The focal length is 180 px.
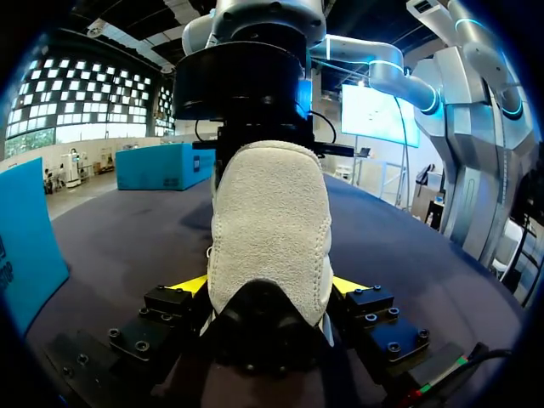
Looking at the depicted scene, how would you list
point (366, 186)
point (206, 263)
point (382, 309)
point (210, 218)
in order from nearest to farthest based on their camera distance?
point (382, 309) → point (206, 263) → point (210, 218) → point (366, 186)

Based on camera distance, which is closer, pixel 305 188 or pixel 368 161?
pixel 305 188

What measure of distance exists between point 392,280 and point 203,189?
0.513 m

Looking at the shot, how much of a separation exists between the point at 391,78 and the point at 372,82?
6.7cm

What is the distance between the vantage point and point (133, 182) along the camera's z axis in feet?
1.531

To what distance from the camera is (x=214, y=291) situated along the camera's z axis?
0.264ft

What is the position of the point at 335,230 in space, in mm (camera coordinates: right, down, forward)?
(109, 38, 288)

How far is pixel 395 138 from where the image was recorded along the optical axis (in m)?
1.582

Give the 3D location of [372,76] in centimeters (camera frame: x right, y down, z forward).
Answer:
(32.1, -41.2, 38.1)

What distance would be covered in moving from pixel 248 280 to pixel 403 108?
2393mm

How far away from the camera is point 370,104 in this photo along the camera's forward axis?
1.596 m

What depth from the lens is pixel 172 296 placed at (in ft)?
0.247

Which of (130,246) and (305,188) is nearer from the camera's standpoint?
(305,188)

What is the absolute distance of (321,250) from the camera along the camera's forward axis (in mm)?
85

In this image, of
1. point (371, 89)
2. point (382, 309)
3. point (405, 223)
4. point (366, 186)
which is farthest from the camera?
point (366, 186)

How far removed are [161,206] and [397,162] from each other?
3826 mm

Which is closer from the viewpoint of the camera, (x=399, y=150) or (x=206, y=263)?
(x=206, y=263)

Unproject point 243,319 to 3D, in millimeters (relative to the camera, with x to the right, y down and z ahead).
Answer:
(-10, 43, 60)

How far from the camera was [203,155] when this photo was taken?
61.7 centimetres

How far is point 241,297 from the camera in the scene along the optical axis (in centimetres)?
6.8

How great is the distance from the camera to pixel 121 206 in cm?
32.6

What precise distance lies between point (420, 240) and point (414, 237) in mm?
16
